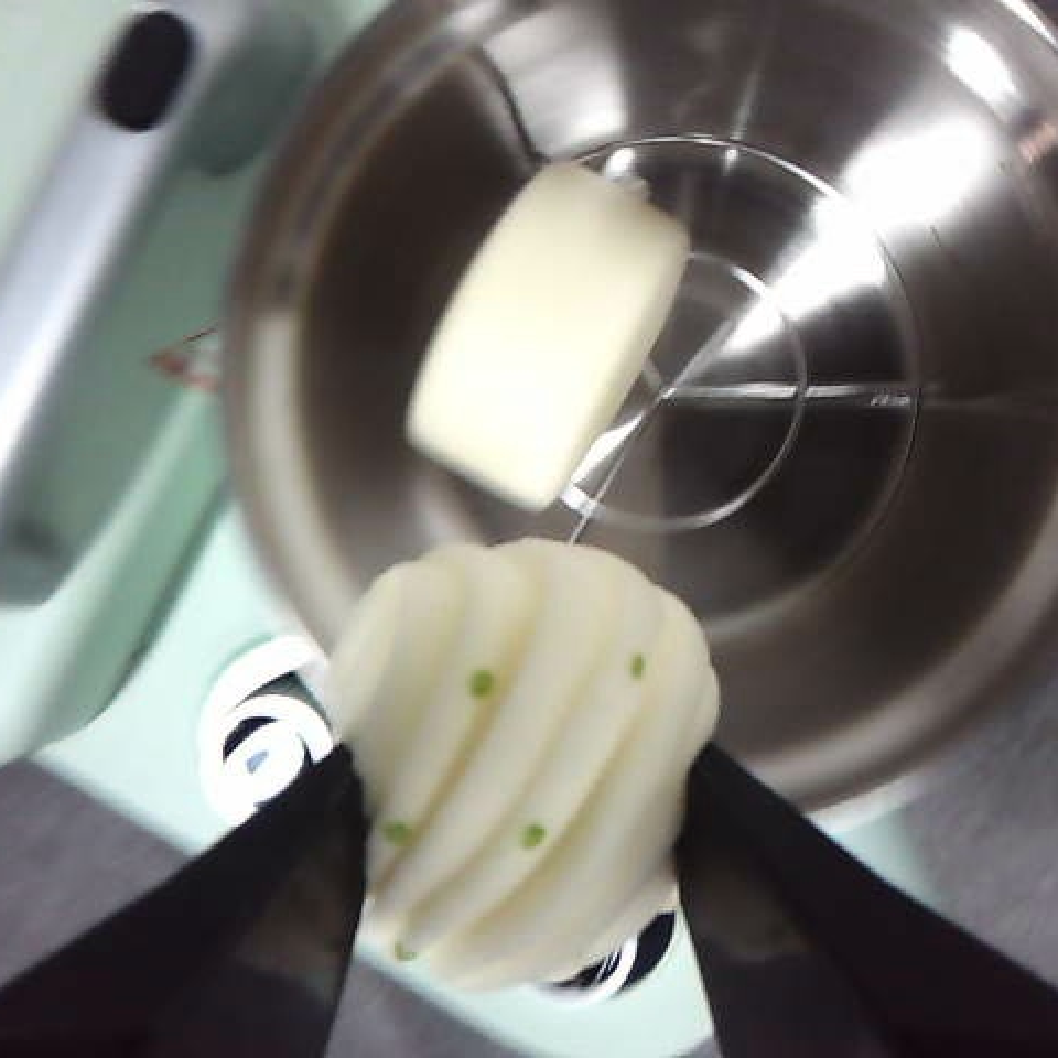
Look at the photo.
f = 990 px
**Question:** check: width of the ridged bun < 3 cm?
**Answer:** no

